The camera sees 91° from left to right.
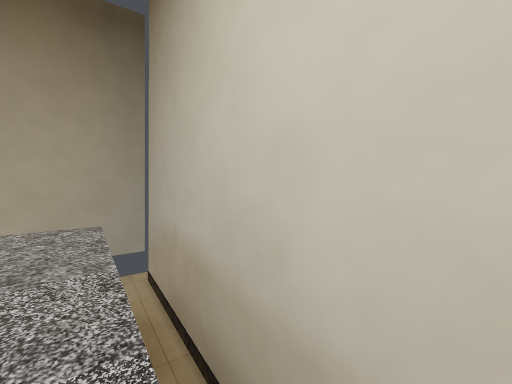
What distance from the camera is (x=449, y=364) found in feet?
1.670

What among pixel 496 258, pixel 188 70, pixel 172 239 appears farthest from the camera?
pixel 172 239

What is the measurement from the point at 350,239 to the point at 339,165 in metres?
0.206

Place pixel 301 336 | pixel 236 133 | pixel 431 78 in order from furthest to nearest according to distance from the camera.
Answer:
pixel 236 133, pixel 301 336, pixel 431 78

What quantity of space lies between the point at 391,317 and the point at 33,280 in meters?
1.037

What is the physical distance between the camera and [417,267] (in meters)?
0.552

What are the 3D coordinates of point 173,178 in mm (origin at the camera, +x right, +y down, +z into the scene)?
(-620, -101, 1896)

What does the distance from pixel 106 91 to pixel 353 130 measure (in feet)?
10.563

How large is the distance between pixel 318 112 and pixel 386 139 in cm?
23.4

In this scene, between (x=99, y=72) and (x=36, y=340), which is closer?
(x=36, y=340)

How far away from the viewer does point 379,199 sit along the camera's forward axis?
2.024ft

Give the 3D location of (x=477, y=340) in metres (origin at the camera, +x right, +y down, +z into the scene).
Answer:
(0.415, 0.278, 0.472)

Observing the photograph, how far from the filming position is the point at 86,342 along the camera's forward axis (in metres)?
0.544

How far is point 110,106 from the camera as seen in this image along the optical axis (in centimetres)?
300.6

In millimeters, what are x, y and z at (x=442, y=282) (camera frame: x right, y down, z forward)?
(381, 185, 515)

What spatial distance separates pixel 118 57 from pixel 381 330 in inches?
142.57

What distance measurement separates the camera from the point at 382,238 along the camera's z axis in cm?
61.4

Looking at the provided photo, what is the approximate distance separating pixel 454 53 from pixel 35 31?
3595 mm

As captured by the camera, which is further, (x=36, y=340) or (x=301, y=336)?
(x=301, y=336)

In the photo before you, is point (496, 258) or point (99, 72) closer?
point (496, 258)

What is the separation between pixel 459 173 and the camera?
48.7 centimetres

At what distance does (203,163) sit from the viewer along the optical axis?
4.755ft

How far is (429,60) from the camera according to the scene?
0.523 metres
